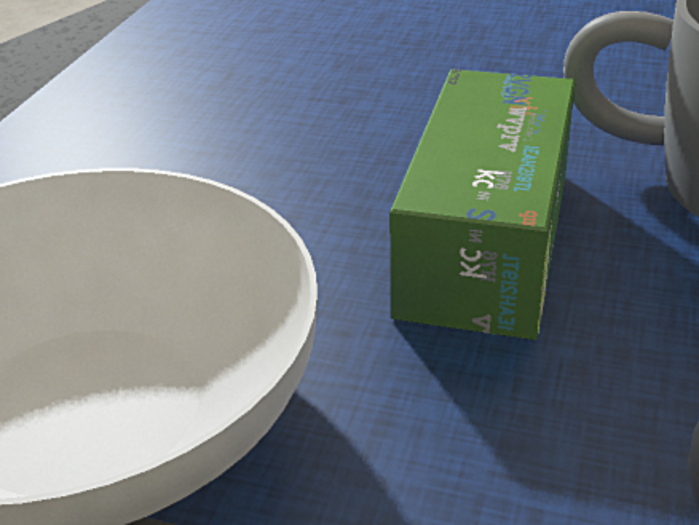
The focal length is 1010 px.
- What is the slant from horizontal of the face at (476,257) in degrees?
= 90
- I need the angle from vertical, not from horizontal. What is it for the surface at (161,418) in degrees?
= 90
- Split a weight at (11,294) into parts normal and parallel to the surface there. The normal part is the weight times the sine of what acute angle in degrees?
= 59
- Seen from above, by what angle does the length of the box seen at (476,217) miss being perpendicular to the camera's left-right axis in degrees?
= 16
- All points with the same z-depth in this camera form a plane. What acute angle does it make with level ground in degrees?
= 54
